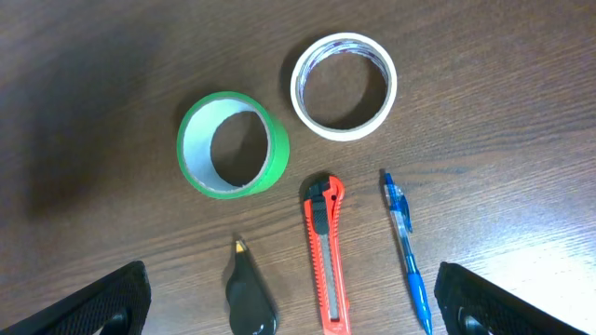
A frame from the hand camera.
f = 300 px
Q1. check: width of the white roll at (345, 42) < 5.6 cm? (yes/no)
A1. no

